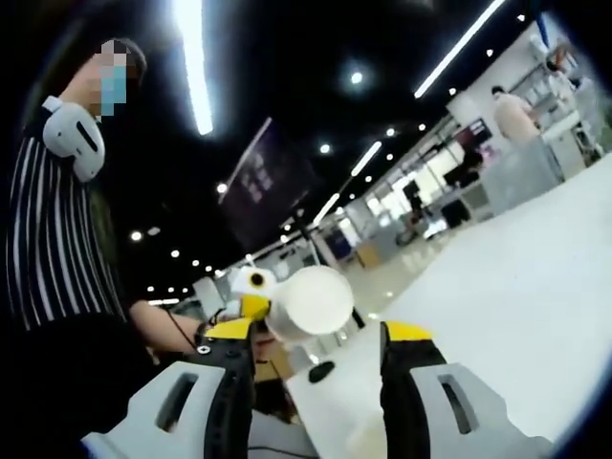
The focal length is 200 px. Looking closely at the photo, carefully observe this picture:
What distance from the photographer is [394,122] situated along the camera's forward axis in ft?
12.365

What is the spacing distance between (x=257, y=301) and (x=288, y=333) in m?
0.052

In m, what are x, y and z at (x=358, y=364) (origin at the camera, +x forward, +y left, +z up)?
(0.483, -0.120, -0.373)

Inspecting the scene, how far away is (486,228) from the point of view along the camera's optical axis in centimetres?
76.4

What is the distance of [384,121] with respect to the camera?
3650 millimetres

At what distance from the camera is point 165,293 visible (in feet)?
15.186

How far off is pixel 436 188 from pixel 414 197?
35.70 inches

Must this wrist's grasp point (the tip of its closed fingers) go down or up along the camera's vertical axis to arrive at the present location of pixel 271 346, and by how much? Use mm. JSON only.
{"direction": "down", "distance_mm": 106}

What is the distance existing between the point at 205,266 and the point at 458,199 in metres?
6.626

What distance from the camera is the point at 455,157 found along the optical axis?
421.6 centimetres

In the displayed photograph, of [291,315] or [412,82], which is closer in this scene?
[291,315]

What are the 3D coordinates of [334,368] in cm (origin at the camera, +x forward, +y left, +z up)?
(52.7, -5.6, -41.7)

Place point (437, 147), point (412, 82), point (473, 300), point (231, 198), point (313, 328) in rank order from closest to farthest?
point (313, 328) → point (473, 300) → point (231, 198) → point (412, 82) → point (437, 147)

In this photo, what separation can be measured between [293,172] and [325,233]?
5.162m

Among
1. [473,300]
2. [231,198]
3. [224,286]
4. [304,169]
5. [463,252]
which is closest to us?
[473,300]

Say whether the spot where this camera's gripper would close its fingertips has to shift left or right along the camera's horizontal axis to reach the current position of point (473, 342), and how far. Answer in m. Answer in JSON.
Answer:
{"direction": "right", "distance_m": 0.314}

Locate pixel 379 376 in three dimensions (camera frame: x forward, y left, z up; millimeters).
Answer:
(384, -152, -343)

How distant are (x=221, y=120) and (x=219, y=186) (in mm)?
1331

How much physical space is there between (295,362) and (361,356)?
1646 millimetres

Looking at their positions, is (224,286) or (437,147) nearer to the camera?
(437,147)

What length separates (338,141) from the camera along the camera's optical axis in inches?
144.39

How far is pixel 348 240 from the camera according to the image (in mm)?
5532

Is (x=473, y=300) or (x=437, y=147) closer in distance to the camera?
(x=473, y=300)

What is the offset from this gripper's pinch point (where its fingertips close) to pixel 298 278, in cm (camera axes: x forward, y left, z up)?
(1.7, 2.4, 2.3)

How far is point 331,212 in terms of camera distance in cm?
582.3

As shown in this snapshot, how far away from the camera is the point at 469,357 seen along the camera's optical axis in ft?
0.830

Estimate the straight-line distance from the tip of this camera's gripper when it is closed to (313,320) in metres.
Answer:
0.014
